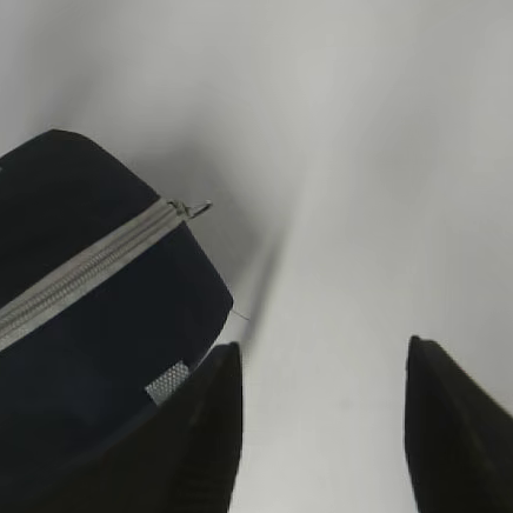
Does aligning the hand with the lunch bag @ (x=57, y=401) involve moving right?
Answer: no
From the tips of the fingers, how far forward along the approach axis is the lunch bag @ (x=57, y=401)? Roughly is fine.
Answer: 0.11m
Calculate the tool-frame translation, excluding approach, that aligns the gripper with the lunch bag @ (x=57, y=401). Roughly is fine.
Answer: left: 0.12m, then down: 0.09m
